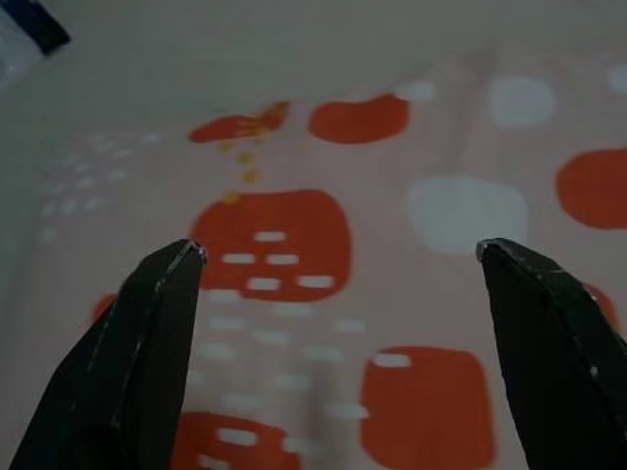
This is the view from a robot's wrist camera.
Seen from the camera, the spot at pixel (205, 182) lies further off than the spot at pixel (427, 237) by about 50 mm.
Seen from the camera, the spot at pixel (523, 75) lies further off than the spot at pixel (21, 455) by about 264 mm.
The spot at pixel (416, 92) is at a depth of 340 mm.
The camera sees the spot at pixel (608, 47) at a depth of 340 mm.
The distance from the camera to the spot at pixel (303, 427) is 252 mm.
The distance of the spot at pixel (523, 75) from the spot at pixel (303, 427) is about 233 mm.
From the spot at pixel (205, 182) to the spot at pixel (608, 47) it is 259 mm.
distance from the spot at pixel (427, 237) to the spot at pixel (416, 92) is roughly 107 mm
